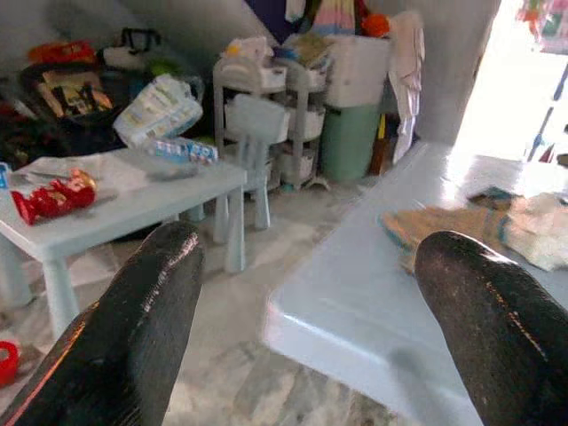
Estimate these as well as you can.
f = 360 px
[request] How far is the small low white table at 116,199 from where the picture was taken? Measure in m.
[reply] About 1.009 m
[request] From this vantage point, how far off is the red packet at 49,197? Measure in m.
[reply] About 0.873 m
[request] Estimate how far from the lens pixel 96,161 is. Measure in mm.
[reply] About 1225 mm
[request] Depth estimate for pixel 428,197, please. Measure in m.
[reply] About 0.548 m
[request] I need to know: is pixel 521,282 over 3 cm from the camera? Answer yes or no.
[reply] Yes
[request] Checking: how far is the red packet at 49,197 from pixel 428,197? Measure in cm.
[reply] About 85.7 cm
